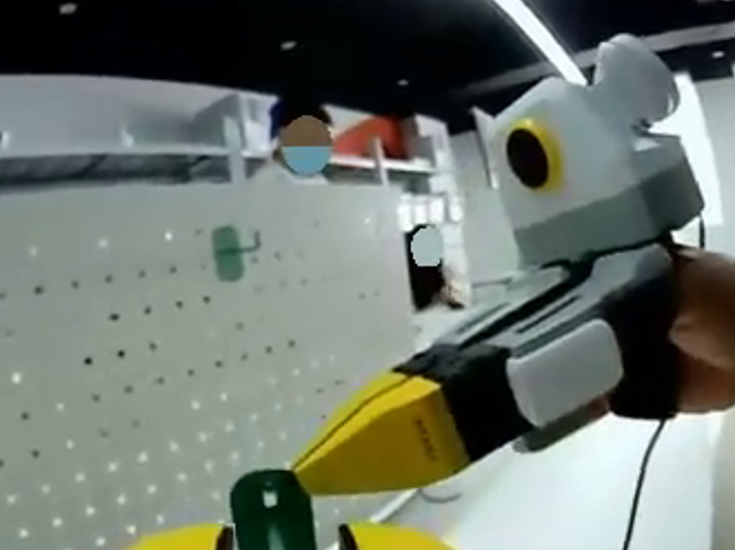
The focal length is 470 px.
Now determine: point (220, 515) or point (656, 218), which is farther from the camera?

point (220, 515)

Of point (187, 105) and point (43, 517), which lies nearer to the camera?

point (43, 517)

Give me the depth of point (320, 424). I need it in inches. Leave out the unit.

16.8

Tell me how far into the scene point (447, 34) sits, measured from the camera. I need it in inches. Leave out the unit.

141.3

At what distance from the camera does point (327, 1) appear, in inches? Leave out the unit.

109.8

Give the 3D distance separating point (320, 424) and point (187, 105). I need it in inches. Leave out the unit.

127.5

